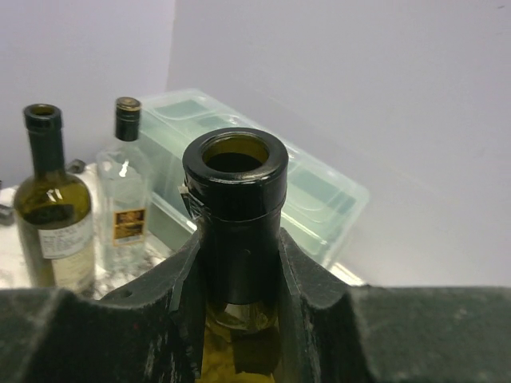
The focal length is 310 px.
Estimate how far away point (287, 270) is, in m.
0.092
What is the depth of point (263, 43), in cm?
59.5
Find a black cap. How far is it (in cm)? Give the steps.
Location: (128, 107)
Opposite edges: (127, 140), (128, 97)
Size in pixels = √((128 − 127)² + (140 − 97)²) = 43 px
Actual size ≈ 5.1 cm
Distance = focal length × actual size ÷ size in pixels = 310 × 5.1 ÷ 43 = 36.8 cm
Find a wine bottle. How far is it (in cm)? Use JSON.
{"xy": [52, 199], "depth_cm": 31.3}
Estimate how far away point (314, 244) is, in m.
0.387
